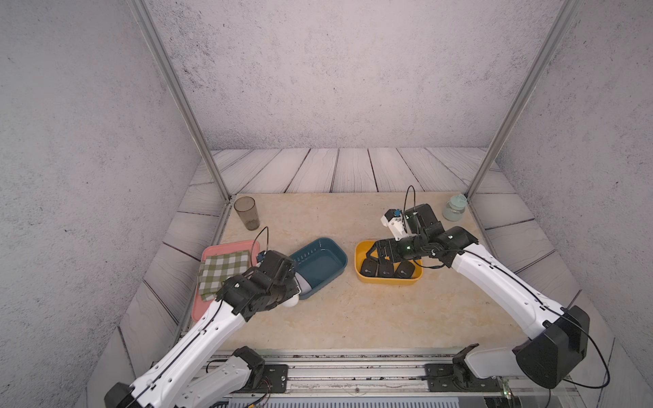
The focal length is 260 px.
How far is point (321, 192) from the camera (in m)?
1.27
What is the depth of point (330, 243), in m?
0.99
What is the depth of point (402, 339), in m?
0.82
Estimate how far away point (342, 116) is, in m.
0.98
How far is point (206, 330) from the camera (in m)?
0.45
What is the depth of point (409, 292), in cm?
92.4
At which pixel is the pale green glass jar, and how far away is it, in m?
(452, 211), 1.091 m
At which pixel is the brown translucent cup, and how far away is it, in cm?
(245, 206), 102.0 cm
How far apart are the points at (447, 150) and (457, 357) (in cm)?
79.1
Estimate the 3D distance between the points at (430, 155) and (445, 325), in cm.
67.9
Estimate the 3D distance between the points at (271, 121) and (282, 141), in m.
0.09
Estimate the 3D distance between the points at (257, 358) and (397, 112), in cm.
92.5
